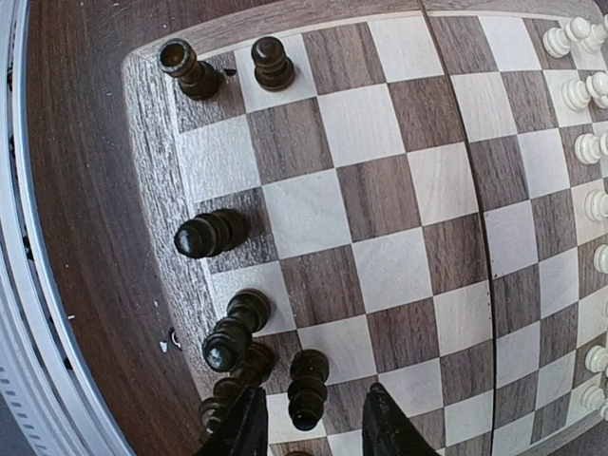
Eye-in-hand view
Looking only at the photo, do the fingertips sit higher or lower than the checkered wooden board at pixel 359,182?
lower
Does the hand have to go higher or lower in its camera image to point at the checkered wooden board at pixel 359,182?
up
